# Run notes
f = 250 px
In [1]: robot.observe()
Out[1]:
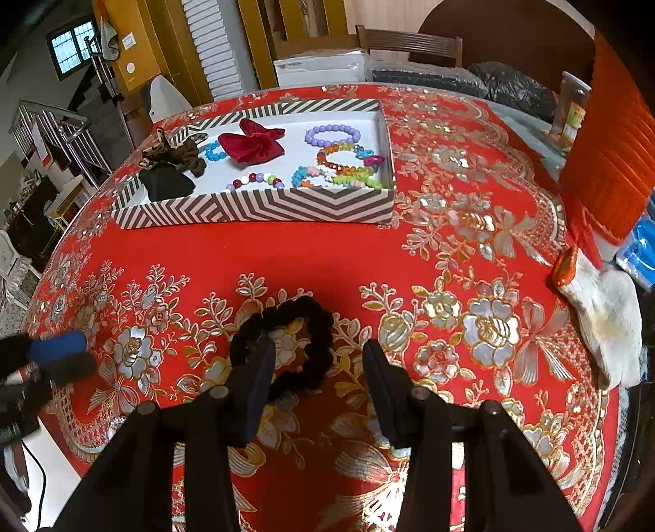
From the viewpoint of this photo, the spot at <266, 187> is 24cm away.
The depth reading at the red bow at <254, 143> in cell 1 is 27cm.
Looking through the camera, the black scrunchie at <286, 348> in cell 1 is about 15cm away.
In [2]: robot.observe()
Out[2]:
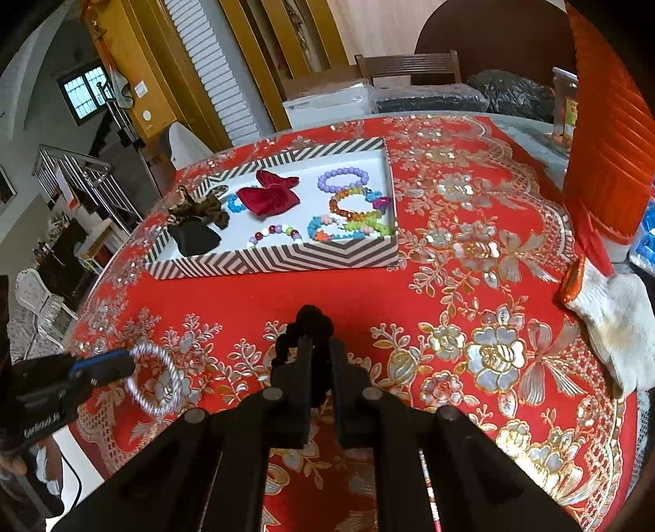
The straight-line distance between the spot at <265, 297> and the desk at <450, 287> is 17cm.
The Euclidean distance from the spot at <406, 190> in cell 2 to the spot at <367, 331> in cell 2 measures 19cm.
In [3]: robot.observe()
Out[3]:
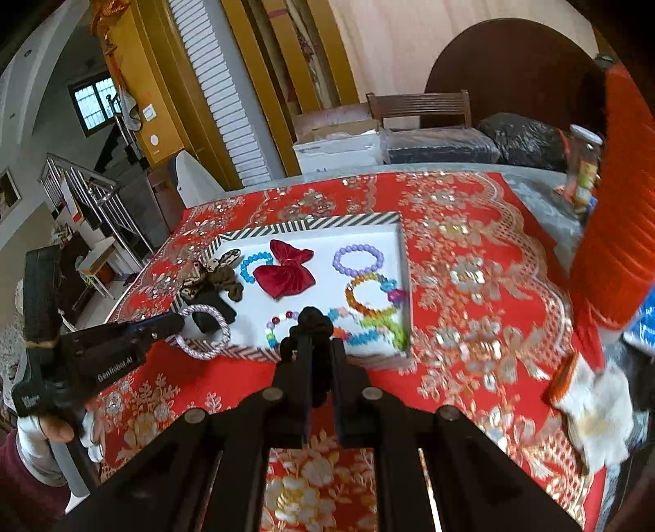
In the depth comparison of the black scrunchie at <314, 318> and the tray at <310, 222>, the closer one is the black scrunchie.
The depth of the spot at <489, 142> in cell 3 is 48cm.
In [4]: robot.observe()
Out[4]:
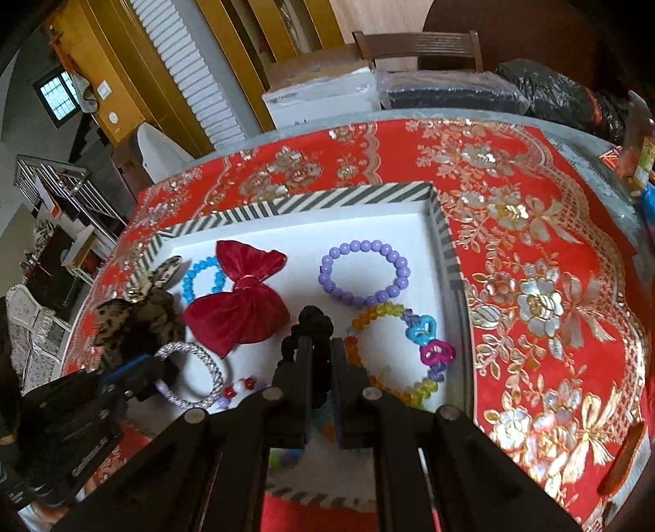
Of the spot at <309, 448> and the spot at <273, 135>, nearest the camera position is the spot at <309, 448>.
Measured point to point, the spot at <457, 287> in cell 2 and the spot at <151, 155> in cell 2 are 157cm apart.
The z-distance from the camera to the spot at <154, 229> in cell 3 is 215cm.
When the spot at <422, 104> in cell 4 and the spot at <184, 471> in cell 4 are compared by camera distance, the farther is the spot at <422, 104> in cell 4.
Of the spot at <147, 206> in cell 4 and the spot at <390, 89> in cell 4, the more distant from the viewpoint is the spot at <147, 206> in cell 4.
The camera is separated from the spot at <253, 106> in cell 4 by 80cm.
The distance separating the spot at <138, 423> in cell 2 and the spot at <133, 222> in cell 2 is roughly 252cm.
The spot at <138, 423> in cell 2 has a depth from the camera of 18cm.
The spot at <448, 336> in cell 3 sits 23cm from the camera.
